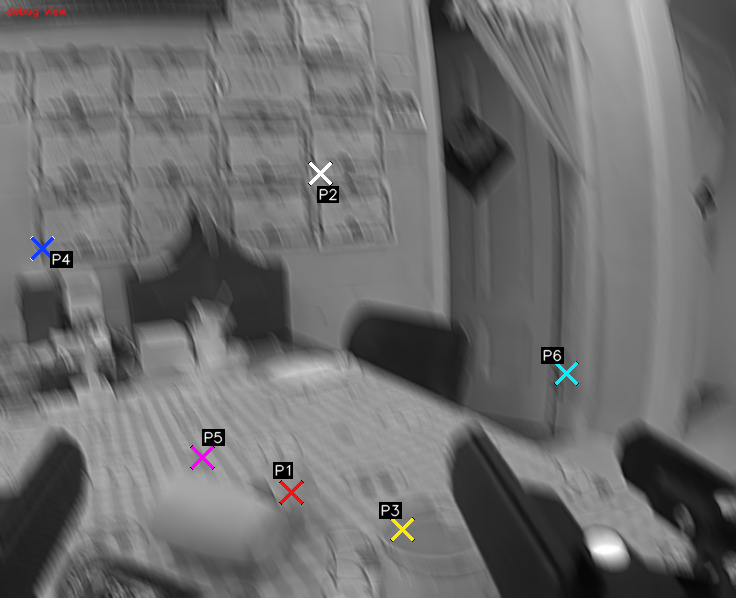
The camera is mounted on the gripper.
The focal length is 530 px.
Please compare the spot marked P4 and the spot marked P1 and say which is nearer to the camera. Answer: spot marked P1
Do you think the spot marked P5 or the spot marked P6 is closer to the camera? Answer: spot marked P5
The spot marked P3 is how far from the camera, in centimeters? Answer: 28
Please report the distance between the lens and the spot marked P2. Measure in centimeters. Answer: 161
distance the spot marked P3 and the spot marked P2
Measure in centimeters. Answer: 143
